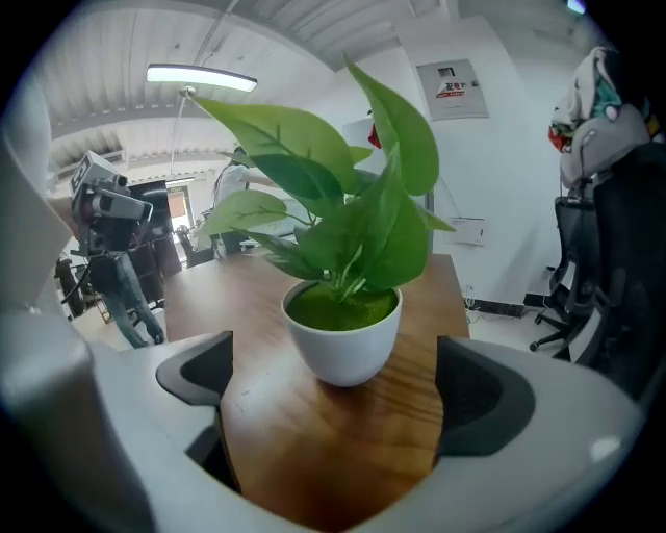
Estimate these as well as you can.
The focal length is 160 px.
Depth reading at the spot at (432, 353)? Answer in a sentence.
=> It's roughly 0.134 m from the lens.
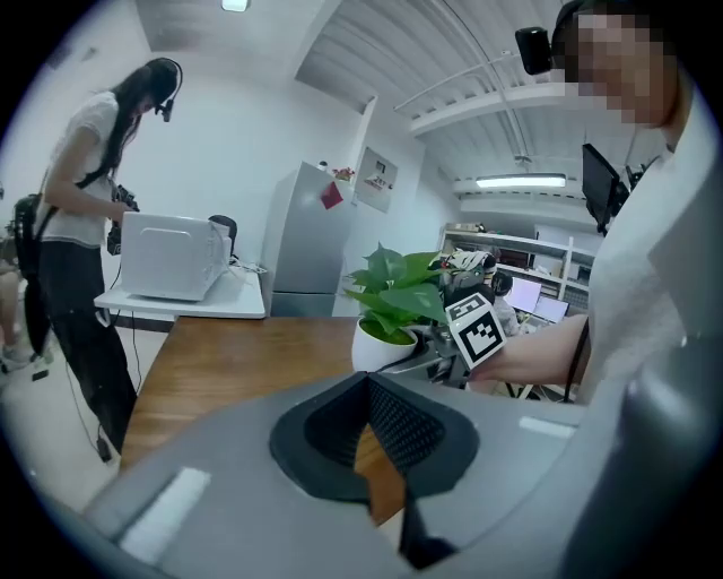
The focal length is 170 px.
Depth reading at the table at (238, 363)? Answer in a sentence.
=> It's roughly 0.293 m from the lens.
